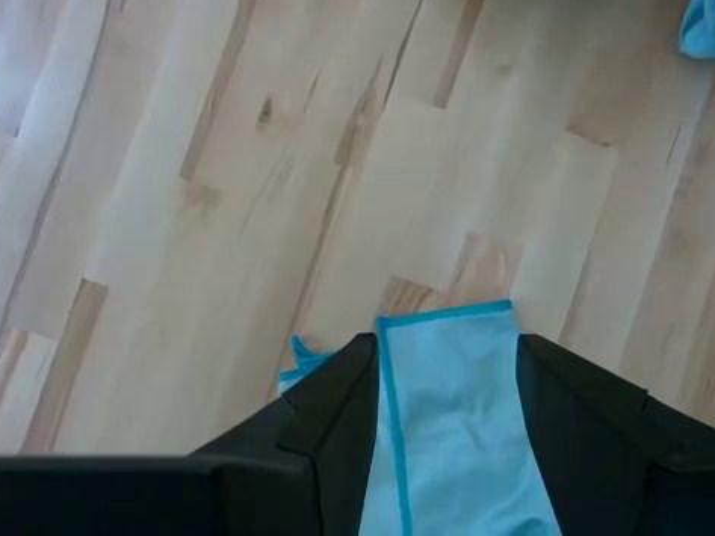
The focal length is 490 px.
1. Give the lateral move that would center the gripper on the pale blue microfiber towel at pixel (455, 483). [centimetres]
2.4 centimetres right.
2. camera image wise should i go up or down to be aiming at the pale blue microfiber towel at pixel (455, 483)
Down.
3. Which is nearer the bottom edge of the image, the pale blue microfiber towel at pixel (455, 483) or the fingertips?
The pale blue microfiber towel at pixel (455, 483).
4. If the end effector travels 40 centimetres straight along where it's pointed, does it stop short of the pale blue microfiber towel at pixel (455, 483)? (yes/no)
No.
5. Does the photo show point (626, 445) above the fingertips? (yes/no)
No.
